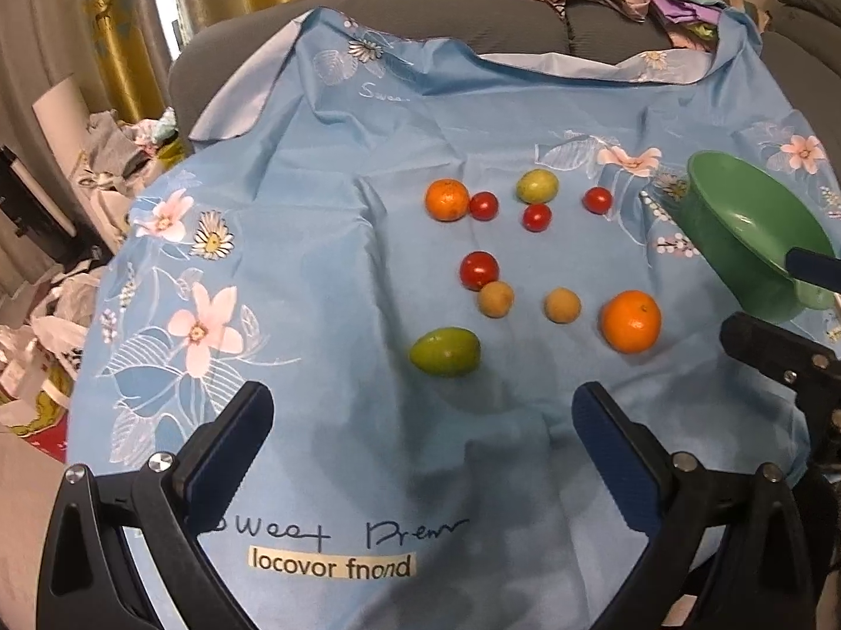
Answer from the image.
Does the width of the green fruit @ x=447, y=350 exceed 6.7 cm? No
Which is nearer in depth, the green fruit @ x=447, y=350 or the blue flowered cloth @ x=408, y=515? The blue flowered cloth
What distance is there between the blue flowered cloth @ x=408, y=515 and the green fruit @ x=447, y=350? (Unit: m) 0.102 m
